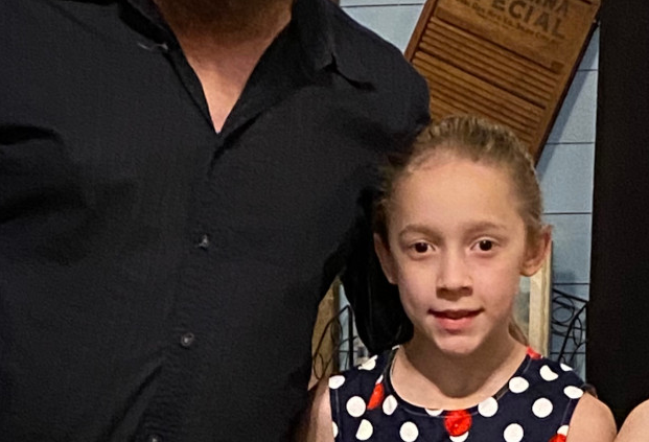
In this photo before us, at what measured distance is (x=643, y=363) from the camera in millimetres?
3282

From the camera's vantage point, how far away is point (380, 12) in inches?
151

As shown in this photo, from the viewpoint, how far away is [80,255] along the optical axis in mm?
1667

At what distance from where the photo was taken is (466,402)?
188cm

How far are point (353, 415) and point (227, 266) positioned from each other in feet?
1.06

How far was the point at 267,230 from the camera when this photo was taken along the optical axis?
1721mm

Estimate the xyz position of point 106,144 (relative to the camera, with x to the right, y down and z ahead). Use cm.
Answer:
(-23, -8, 166)

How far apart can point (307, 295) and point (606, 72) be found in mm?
1802

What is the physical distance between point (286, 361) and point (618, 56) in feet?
6.05

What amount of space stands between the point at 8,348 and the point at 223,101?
354 millimetres

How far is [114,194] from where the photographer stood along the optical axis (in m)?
1.67

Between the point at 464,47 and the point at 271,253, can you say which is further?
the point at 464,47

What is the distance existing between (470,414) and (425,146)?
0.32 meters

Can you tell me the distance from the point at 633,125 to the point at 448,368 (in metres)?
1.58

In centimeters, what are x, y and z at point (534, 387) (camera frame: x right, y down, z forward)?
(25, 20, 187)

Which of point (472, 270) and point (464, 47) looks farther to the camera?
point (464, 47)

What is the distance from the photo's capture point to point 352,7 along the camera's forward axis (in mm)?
3875

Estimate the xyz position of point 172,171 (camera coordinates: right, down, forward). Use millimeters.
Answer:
(-161, -52, 1683)

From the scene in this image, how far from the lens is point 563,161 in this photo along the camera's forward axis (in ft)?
12.1

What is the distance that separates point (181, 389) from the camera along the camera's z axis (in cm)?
166
